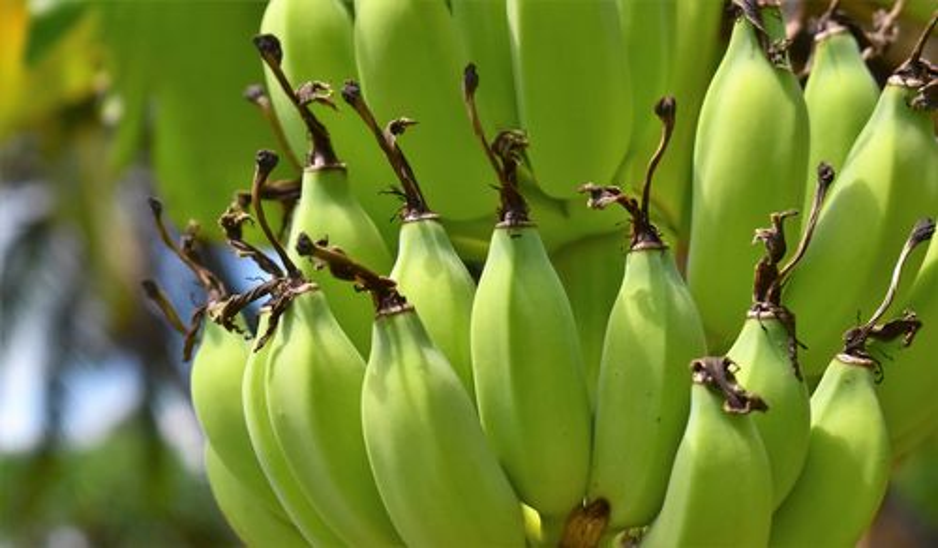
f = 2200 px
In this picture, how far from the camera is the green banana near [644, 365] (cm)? 69 cm
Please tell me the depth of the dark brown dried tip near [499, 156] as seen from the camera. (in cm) 69 cm
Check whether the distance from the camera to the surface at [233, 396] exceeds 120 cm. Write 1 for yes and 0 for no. 0
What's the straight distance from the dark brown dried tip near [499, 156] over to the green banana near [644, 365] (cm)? 8 cm
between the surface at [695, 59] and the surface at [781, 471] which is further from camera The surface at [695, 59]
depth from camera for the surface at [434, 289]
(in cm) 71 cm
